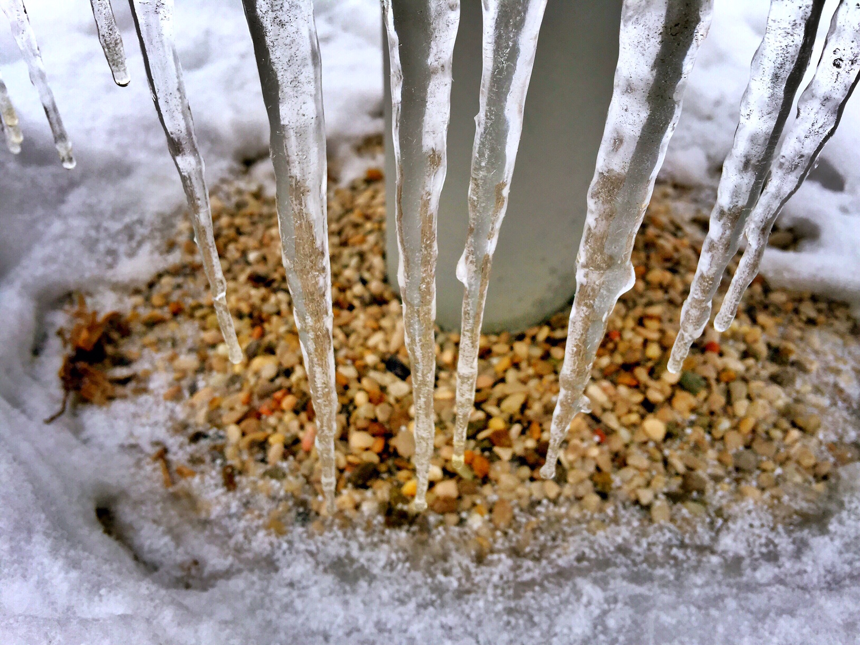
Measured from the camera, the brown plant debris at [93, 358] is 0.770 meters away.
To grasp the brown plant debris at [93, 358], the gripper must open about 0.054 meters.
